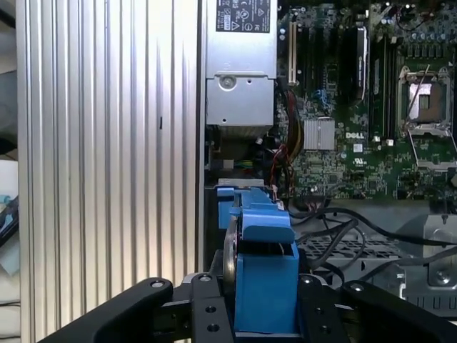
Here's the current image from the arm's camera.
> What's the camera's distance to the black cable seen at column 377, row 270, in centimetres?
31.4
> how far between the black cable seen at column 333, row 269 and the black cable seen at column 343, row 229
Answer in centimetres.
10.8
